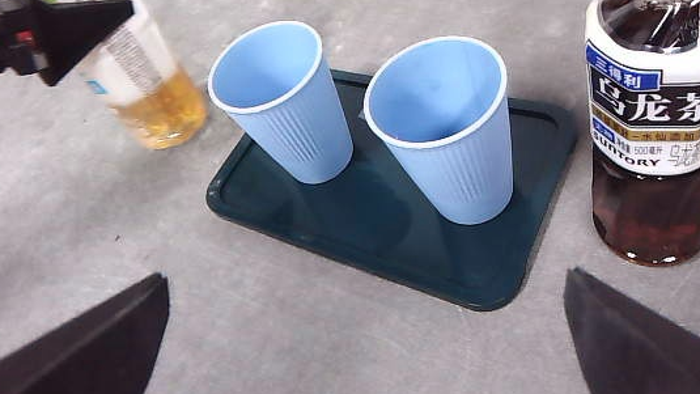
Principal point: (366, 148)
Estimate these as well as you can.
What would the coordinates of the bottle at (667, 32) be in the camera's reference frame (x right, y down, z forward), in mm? (114, -44, 224)
